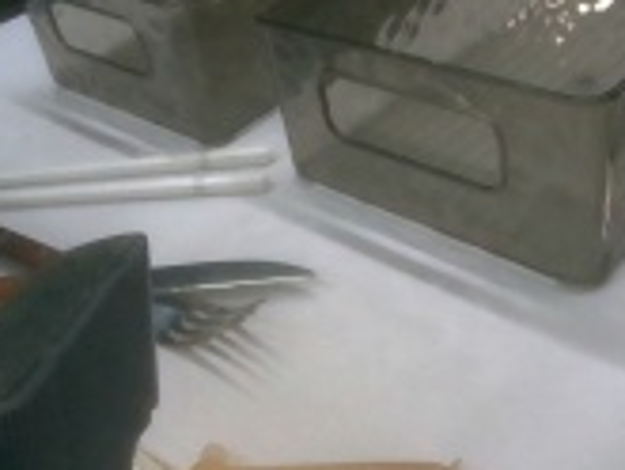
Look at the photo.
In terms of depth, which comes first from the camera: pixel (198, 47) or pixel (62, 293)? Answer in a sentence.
Of the two, pixel (198, 47) and pixel (62, 293), the one nearest the camera is pixel (62, 293).
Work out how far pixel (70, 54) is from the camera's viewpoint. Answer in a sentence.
Pixel (70, 54) sits 453 mm from the camera.
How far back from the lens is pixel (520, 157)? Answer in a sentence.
The photo places pixel (520, 157) at a depth of 265 mm.
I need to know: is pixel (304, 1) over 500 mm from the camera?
no
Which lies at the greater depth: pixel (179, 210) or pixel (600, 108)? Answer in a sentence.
Of pixel (179, 210) and pixel (600, 108), the more distant from the viewpoint is pixel (179, 210).
